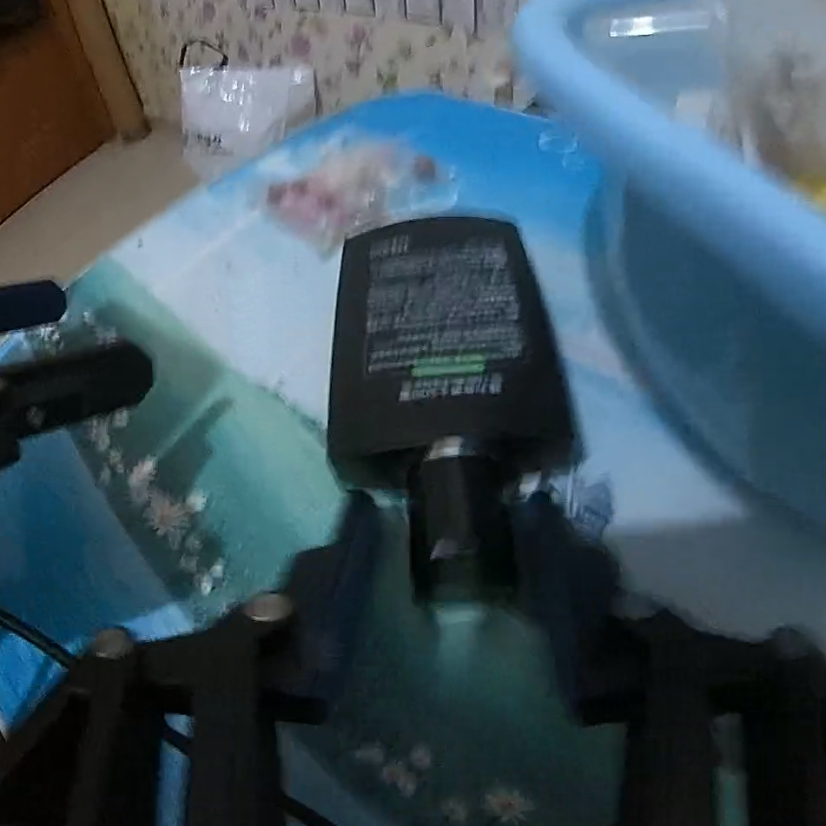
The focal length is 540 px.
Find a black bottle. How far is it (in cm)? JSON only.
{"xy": [450, 397], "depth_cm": 12.2}
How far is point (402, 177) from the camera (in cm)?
22.2
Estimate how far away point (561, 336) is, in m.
0.16
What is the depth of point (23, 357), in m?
0.18
